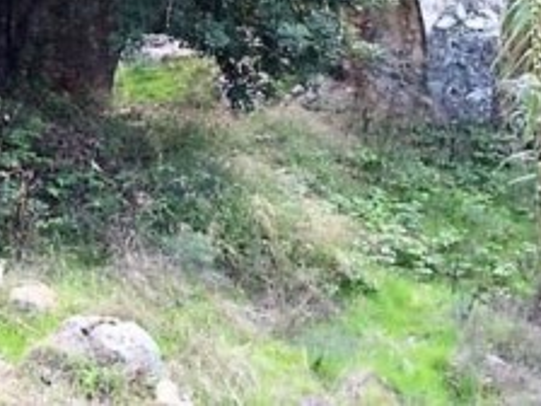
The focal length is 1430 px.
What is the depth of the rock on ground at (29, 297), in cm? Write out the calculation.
Edge pixels: (8, 297), (56, 297)
Real size ~ 22.3 cm
Size in the image = 56 - 8 = 48 px
Depth = focal length * real size / size in the image = 1430 * 22.3 / 48 = 664.4 cm
